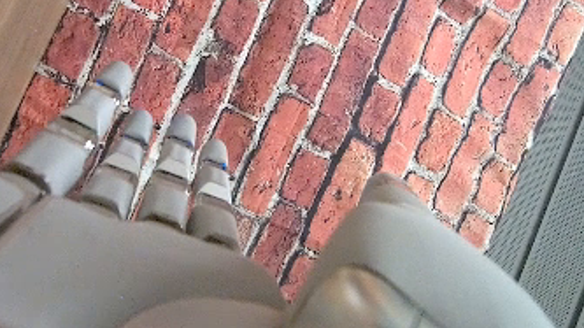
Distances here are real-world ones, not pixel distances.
| measured distance the point at x=316, y=171 to the point at x=379, y=137 | 12.4 cm |
| measured distance the point at x=132, y=102 to the point at x=553, y=7 | 75.9 cm |
| measured distance the point at x=172, y=72 to the point at x=376, y=167 | 37.5 cm |
| the point at x=379, y=137 distance to camera | 71.0 cm |
| closer to viewer the point at x=316, y=171 vs the point at x=172, y=72 | the point at x=172, y=72 |
| the point at x=376, y=167 camera range | 71.5 cm |
